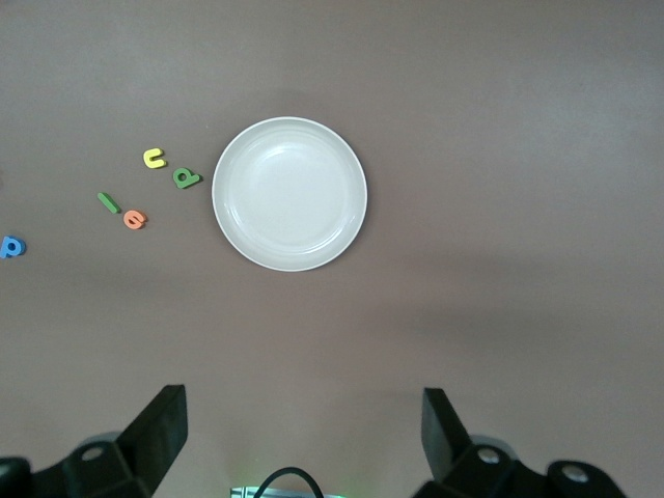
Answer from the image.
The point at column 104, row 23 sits forty-nine centimetres from the camera.
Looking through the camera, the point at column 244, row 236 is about fifty-four centimetres away.
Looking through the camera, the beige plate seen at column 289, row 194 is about fifty-three centimetres away.
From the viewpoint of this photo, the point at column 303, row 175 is fifty-three centimetres away.
